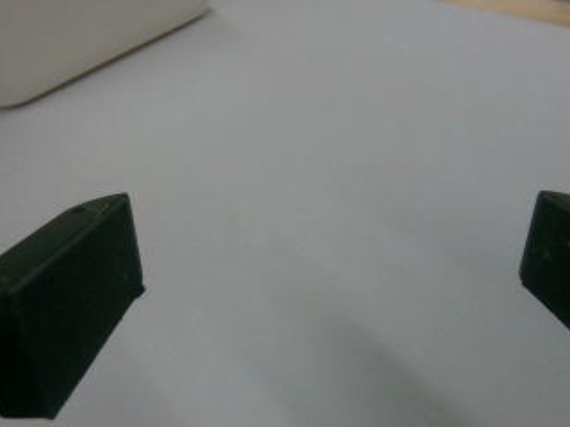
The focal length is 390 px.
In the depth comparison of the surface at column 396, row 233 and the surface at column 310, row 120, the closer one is the surface at column 396, row 233.
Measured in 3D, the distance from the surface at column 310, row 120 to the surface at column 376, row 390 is 18 cm.
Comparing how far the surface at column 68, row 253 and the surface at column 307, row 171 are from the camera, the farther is the surface at column 307, row 171.
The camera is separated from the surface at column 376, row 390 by 14 cm.
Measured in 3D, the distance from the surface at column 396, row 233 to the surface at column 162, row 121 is 19 cm.
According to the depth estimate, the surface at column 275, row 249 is 19 cm from the camera.
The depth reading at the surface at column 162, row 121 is 29 cm.
